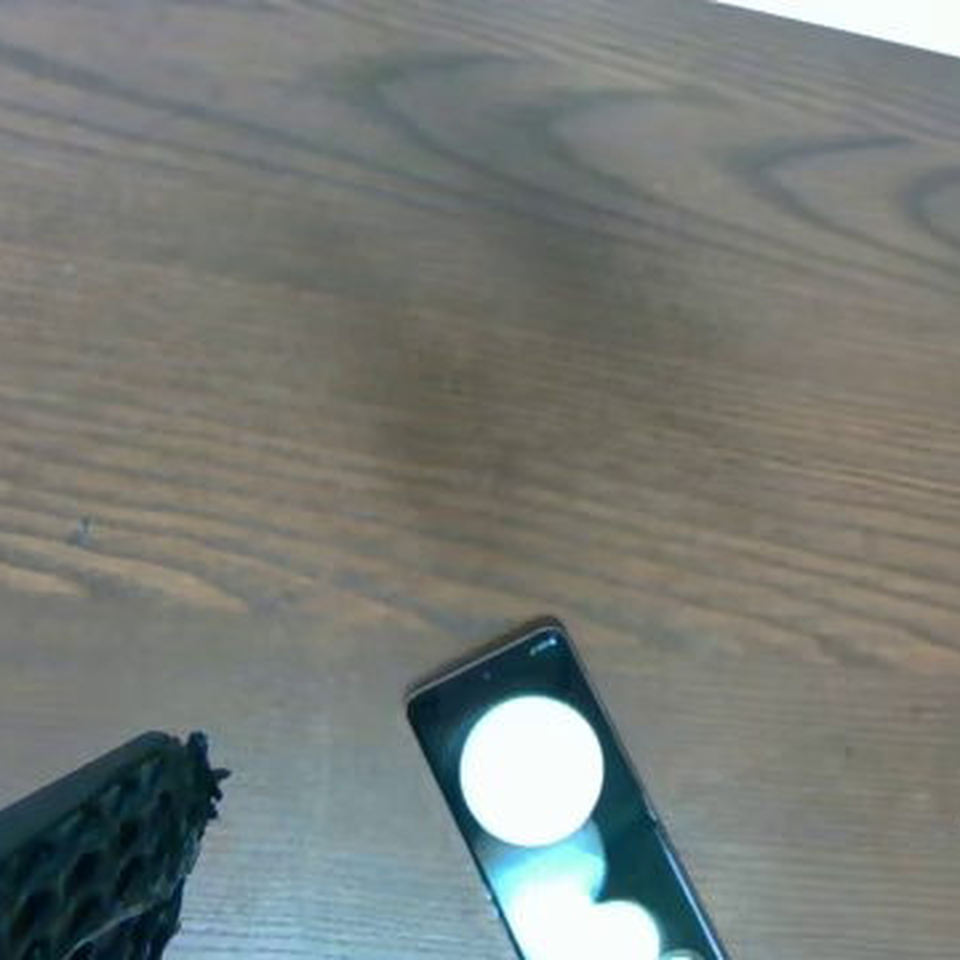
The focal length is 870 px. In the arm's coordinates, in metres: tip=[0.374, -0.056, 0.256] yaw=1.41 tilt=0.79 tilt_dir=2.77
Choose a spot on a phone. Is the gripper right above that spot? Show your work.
Phone: pixel (537, 798)
Going straight down, the gripper lands at: (451, 763)
Offset right in the picture ≈ 0.033 m
Offset up in the picture ≈ -0.013 m
Picture right, in the arm's axes = (cos(yaw), sin(yaw)) = (cos(1.41), sin(1.41)) = (0.160, 0.987)
Picture up, in the arm's axes = (-sin(yaw), cos(yaw)) = (-0.987, 0.160)
Move = offset right × picture right + offset up × picture up = 0.033 × (0.160, 0.987) + (-0.013) × (-0.987, 0.160) = (0.018, 0.030) m
Target = tip + move = (0.374, -0.056) + (0.018, 0.030) = (0.392, -0.026) m
Length of the move = √(0.018² + 0.030²) = 0.035 m
Lined up (within 0.02 m)? 0.035 ≥ 0.02, so no
